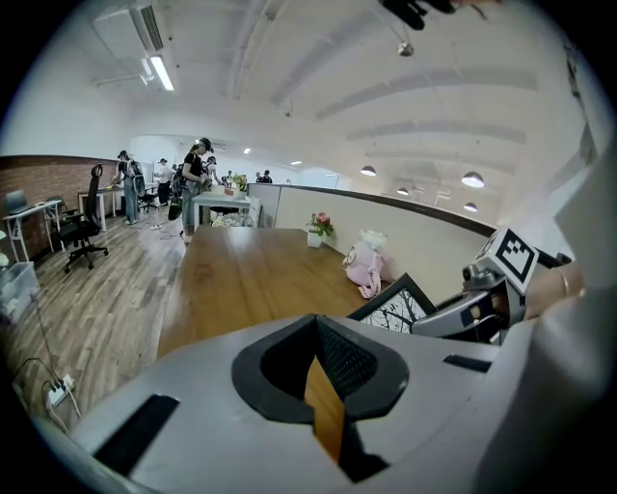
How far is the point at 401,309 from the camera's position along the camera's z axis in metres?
0.180

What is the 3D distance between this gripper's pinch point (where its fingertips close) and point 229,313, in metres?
0.213

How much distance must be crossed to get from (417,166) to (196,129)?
7016 mm

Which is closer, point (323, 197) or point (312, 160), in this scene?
point (323, 197)

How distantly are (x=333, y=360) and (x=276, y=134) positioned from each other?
201.95 inches

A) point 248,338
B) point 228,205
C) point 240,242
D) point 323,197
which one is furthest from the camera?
point 228,205

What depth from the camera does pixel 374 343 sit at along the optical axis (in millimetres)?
59

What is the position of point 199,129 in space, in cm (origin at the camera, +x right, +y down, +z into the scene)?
(-318.2, -320.3, 282.2)

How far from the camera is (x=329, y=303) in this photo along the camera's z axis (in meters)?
0.320

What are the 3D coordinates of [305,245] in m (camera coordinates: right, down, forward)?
(-0.032, 0.011, 0.664)

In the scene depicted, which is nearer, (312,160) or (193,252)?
(193,252)

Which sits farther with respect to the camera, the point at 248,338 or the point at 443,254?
the point at 443,254

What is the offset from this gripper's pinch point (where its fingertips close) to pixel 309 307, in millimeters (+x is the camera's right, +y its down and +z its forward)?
(-12, 85, 186)

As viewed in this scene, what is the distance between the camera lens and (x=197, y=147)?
4.873 feet

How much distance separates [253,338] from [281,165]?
556.8 cm

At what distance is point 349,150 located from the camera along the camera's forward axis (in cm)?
461.9

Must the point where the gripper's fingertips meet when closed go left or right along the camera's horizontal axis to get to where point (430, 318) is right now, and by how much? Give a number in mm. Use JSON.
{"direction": "right", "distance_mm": 131}

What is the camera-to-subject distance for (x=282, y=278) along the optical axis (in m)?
0.380

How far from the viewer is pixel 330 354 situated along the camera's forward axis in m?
0.078

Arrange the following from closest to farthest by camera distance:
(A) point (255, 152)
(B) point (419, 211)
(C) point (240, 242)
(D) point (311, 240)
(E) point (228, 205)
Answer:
(B) point (419, 211) → (C) point (240, 242) → (D) point (311, 240) → (E) point (228, 205) → (A) point (255, 152)

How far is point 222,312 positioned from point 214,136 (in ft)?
16.416

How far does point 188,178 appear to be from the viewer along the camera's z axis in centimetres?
151.8

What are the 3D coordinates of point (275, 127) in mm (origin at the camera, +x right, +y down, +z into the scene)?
(-1113, -3499, 3641)

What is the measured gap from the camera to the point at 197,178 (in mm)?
1588

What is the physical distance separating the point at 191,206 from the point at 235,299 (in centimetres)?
224.5

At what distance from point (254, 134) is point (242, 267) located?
4.791 m

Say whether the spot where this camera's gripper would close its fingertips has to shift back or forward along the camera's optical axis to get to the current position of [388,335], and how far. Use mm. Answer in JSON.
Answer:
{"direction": "back", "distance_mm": 44}
